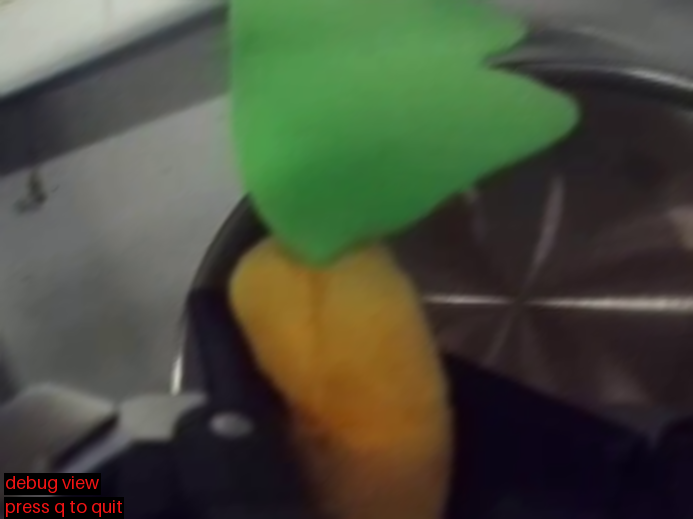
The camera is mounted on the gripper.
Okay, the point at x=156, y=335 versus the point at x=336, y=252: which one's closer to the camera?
the point at x=336, y=252
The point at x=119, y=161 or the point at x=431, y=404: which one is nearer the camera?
the point at x=431, y=404
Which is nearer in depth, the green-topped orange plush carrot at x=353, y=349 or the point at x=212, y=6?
the green-topped orange plush carrot at x=353, y=349
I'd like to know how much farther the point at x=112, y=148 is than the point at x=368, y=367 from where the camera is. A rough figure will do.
14 centimetres
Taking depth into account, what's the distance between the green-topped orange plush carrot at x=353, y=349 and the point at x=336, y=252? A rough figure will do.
1 centimetre
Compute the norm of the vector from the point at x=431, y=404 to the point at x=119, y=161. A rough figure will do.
15 centimetres
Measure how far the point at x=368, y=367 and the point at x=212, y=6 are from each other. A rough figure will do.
9 centimetres
